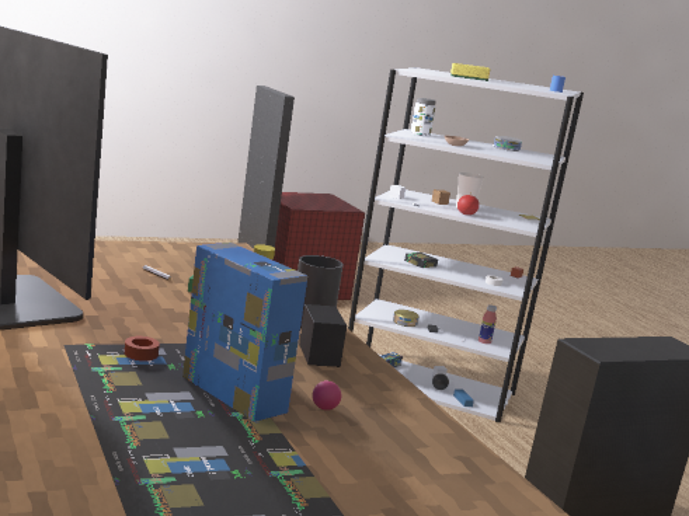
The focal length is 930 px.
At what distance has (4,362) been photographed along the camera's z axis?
4.091 feet

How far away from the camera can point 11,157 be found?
1373 mm

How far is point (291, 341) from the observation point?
1.20 metres

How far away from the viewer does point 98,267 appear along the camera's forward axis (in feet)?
5.65

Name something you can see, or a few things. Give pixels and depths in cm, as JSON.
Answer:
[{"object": "box", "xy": [323, 335], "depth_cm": 140.6}, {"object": "ball", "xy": [326, 396], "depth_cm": 124.6}]

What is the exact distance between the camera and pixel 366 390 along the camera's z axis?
1357mm

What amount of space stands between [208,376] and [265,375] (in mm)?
110

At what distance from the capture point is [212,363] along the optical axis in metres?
1.25

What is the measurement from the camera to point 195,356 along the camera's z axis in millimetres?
1270

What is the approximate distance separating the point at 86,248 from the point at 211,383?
250 millimetres

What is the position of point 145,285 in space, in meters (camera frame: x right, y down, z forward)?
(-0.361, 0.049, 1.662)

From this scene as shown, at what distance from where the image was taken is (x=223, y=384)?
4.043ft

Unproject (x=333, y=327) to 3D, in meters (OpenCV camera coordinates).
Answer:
(-0.018, 0.105, 1.405)
